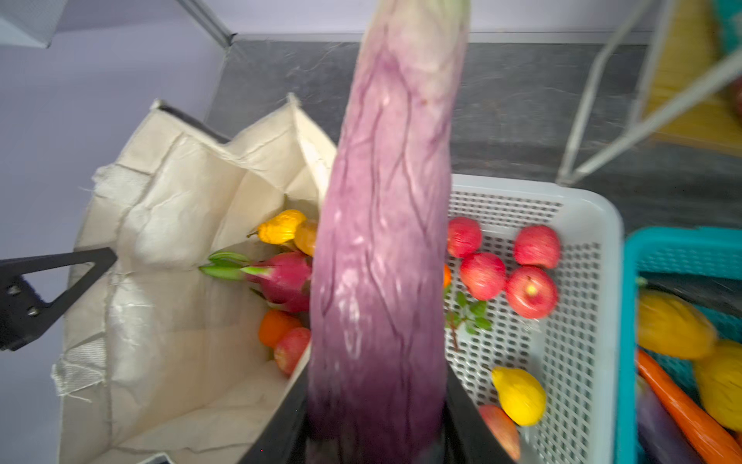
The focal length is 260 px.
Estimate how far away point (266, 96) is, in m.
0.58
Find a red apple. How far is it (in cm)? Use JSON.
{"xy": [531, 292], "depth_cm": 32.5}
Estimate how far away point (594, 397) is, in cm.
26.0
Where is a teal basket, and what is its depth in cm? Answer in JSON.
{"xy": [671, 252], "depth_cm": 28.2}
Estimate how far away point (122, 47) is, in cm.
51.6
